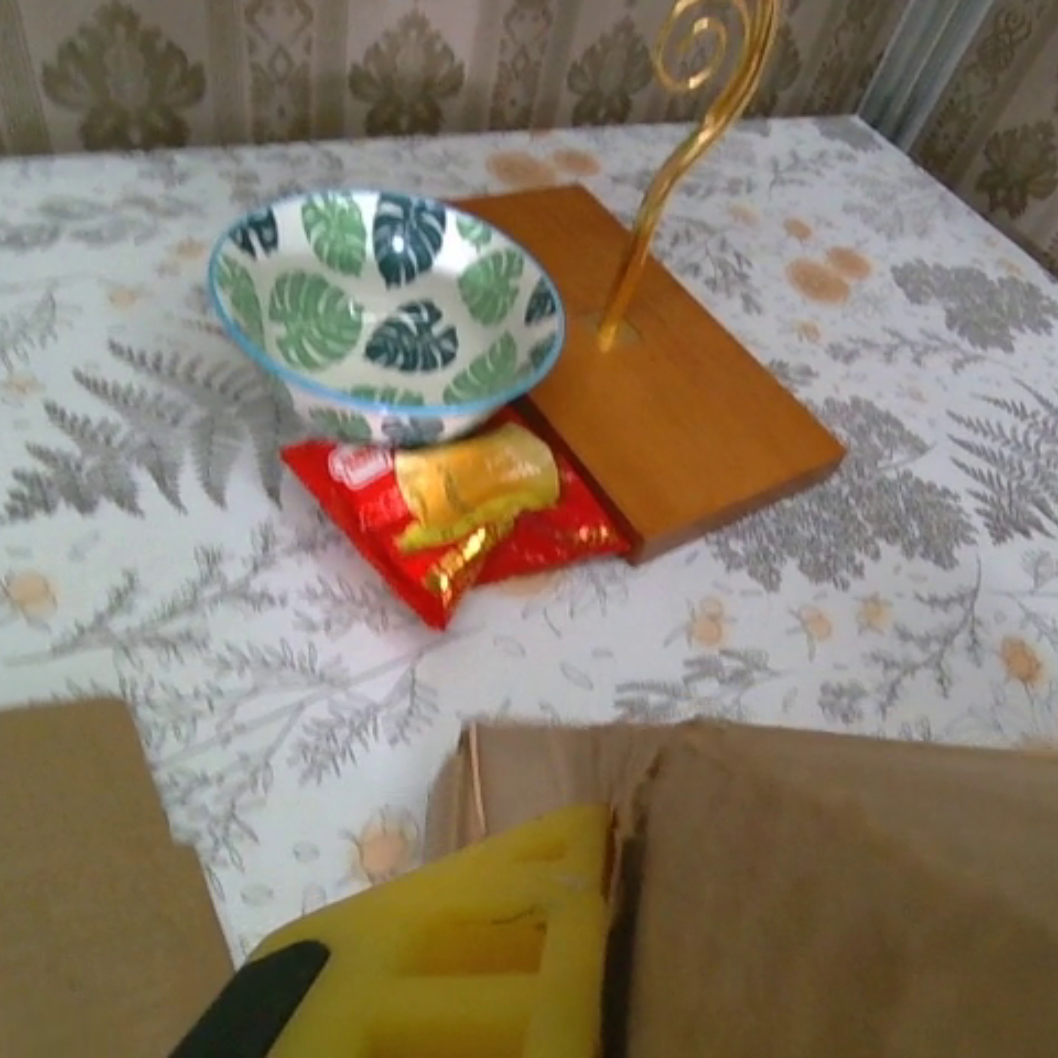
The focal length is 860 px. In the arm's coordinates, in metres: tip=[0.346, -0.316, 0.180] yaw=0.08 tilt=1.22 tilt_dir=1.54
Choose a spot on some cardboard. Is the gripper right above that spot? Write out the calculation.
Cardboard: pixel (56, 915)
Where the gripper would land: below the image
Error right in the image ≈ -0.095 m
Error up in the image ≈ 0.030 m
Image right, in the arm's axes = (cos(yaw), sin(yaw)) = (cos(0.08), sin(0.08)) = (0.997, 0.080)
Image up, in the arm's axes = (-sin(yaw), cos(yaw)) = (-0.080, 0.997)
Move = error right * image right + error up * image up = -0.095 * (0.997, 0.080) + 0.030 * (-0.080, 0.997) = (-0.097, 0.022) m
New position = tip + move = (0.346, -0.316) + (-0.097, 0.022) = (0.249, -0.294) m
Length of the move = sqrt((-0.097)^2 + 0.022^2) = 0.099 m
Lined up (within 0.02 m)? 0.099 >= 0.02, so no
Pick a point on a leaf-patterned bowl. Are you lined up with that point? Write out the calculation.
Leaf-patterned bowl: pixel (404, 318)
Where the gripper would land: below the image
Error right in the image ≈ -0.053 m
Error up in the image ≈ 0.269 m
Image right, in the arm's axes = (cos(yaw), sin(yaw)) = (cos(0.08), sin(0.08)) = (0.997, 0.080)
Image up, in the arm's axes = (-sin(yaw), cos(yaw)) = (-0.080, 0.997)
Move = error right * image right + error up * image up = -0.053 * (0.997, 0.080) + 0.269 * (-0.080, 0.997) = (-0.074, 0.264) m
New position = tip + move = (0.346, -0.316) + (-0.074, 0.264) = (0.272, -0.052) m
Length of the move = sqrt((-0.074)^2 + 0.264^2) = 0.274 m
Lined up (within 0.02 m)? 0.274 >= 0.02, so no
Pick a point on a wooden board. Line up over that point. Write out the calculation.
Wooden board: pixel (673, 419)
Where the gripper would land: below the image
Error right in the image ≈ 0.063 m
Error up in the image ≈ 0.240 m
Image right, in the arm's axes = (cos(yaw), sin(yaw)) = (cos(0.08), sin(0.08)) = (0.997, 0.080)
Image up, in the arm's axes = (-sin(yaw), cos(yaw)) = (-0.080, 0.997)
Move = error right * image right + error up * image up = 0.063 * (0.997, 0.080) + 0.240 * (-0.080, 0.997) = (0.044, 0.244) m
New position = tip + move = (0.346, -0.316) + (0.044, 0.244) = (0.390, -0.072) m
Length of the move = sqrt(0.044^2 + 0.244^2) = 0.248 m
Lined up before moving (within 0.02 m)? 0.248 >= 0.02, so no
